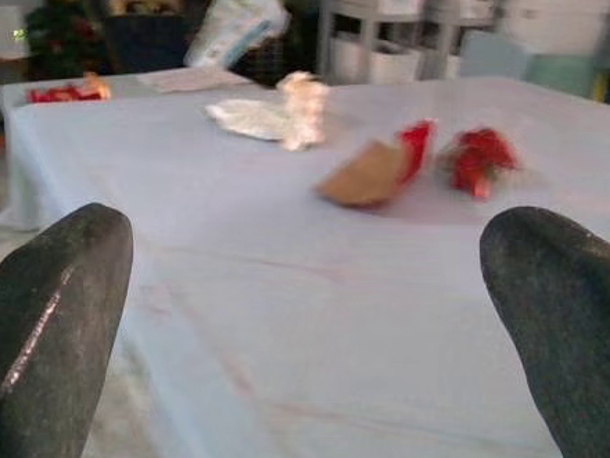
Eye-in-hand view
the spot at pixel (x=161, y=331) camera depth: 0.272 m.
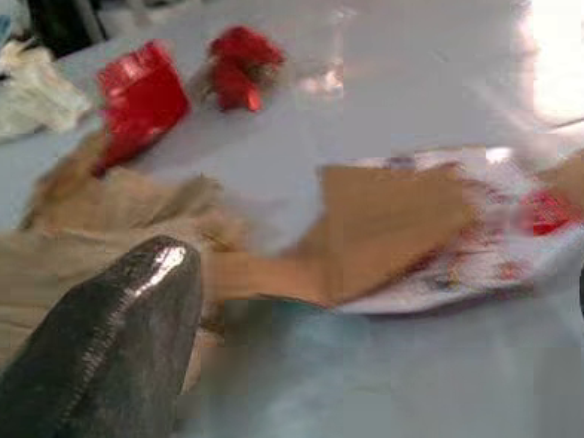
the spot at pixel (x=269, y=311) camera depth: 0.192 m.
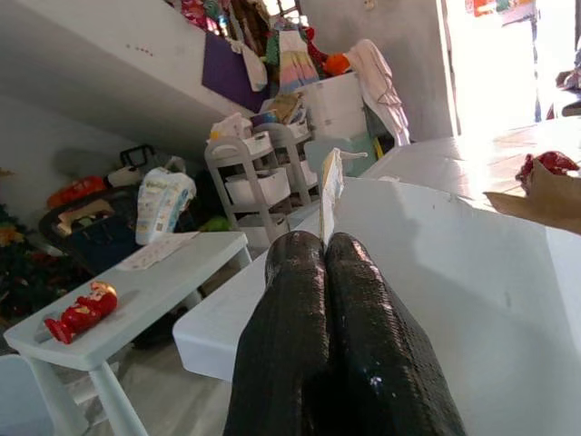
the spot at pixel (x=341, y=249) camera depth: 0.082 m.
